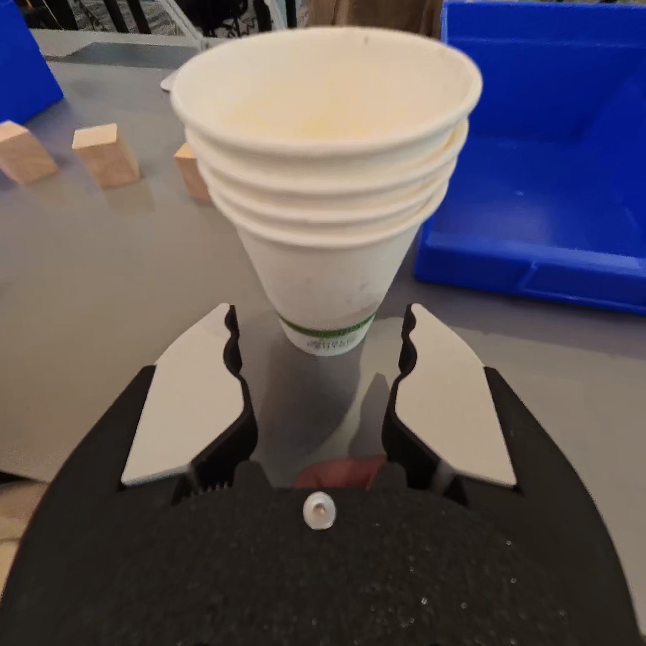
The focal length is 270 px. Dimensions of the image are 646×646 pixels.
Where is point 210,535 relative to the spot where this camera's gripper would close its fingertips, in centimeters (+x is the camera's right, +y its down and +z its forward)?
(-1.8, 4.6, -9.8)

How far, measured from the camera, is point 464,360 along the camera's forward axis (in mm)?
90

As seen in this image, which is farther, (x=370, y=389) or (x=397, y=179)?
(x=370, y=389)

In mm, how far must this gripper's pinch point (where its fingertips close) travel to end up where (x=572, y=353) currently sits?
170

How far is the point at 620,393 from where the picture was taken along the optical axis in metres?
0.163

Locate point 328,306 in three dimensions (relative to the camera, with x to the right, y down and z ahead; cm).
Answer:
(0.2, -0.7, 11.8)

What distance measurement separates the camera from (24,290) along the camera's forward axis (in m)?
0.211

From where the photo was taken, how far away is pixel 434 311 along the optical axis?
0.648 feet

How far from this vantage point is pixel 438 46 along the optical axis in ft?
0.299

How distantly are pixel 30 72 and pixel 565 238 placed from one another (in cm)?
65.8

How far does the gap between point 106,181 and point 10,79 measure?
0.237m

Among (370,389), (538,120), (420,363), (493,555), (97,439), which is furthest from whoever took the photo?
(538,120)

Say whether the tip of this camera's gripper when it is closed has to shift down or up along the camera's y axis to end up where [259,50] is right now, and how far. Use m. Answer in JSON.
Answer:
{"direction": "up", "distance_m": 0.090}

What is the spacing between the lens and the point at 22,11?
2.781 ft

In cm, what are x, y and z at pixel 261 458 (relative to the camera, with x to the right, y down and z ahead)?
(-3.4, 7.4, 14.8)

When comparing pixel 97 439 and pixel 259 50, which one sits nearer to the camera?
pixel 97 439

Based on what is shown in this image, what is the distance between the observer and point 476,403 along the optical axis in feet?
0.246

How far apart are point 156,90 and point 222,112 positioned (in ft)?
1.577

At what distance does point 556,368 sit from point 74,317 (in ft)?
1.090

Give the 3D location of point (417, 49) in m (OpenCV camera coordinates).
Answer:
(0.034, -0.097, 0.096)

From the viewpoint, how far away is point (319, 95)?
0.113m

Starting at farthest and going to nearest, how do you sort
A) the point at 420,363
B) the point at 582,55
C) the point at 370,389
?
the point at 582,55 → the point at 370,389 → the point at 420,363

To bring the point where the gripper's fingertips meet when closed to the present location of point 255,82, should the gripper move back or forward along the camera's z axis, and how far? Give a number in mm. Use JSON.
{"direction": "back", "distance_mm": 41}

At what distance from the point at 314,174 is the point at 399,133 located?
21 mm

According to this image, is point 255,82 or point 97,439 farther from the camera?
point 255,82

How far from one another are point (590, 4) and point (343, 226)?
393mm

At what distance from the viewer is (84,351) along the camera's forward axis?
183 millimetres
